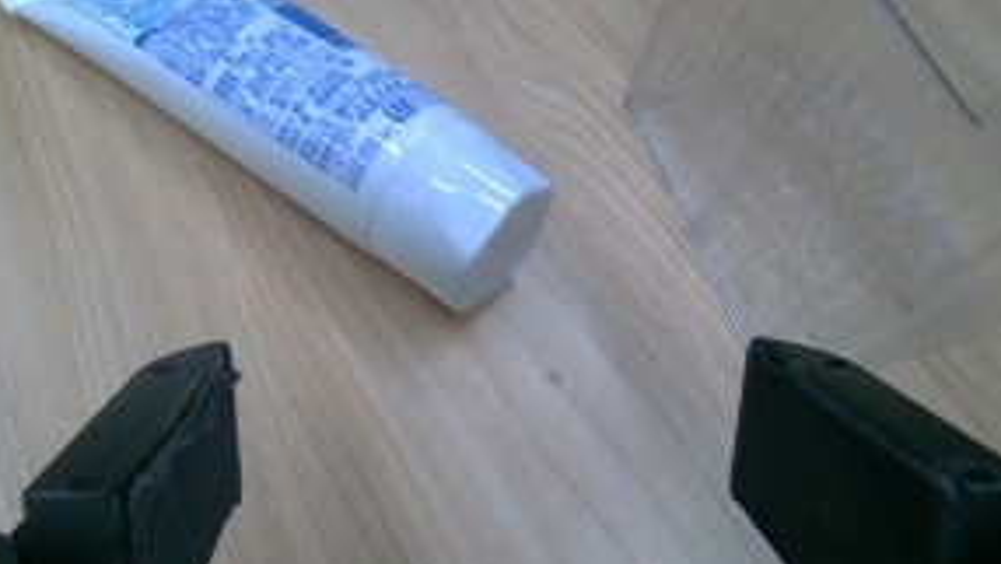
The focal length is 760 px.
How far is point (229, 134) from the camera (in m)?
0.182
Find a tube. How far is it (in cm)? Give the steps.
Position in the image: (285, 103)
Opposite edges: (239, 158), (329, 25)
Size in the image = sqrt((329 - 239)^2 + (158 - 25)^2) = 161 px
Physical size: about 4.0 cm
Depth = focal length * physical size / size in the image = 760 * 4.0 / 161 = 18.9 cm
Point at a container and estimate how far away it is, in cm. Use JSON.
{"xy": [904, 124], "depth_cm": 13.4}
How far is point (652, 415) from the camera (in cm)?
18.8
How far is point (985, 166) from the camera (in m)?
0.123
